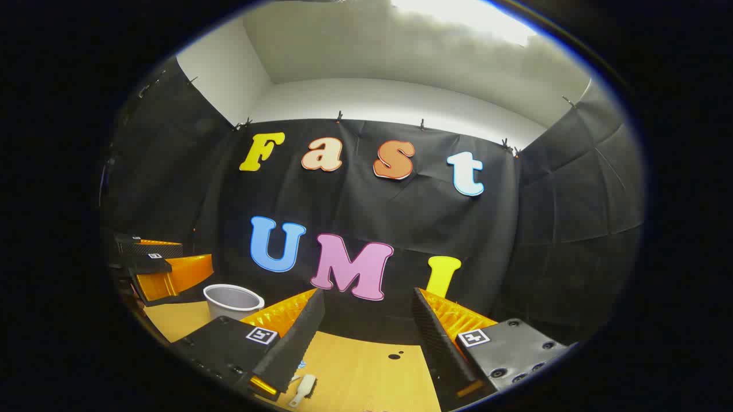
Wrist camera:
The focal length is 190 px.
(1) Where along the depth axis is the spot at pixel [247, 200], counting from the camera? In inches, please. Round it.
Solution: 36
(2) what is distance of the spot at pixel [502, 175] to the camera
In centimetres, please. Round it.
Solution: 87
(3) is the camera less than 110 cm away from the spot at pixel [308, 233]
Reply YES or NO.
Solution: YES.
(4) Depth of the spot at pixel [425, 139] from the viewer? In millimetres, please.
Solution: 1000
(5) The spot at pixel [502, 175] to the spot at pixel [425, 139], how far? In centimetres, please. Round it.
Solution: 53
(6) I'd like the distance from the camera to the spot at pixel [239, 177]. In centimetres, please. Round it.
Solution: 99
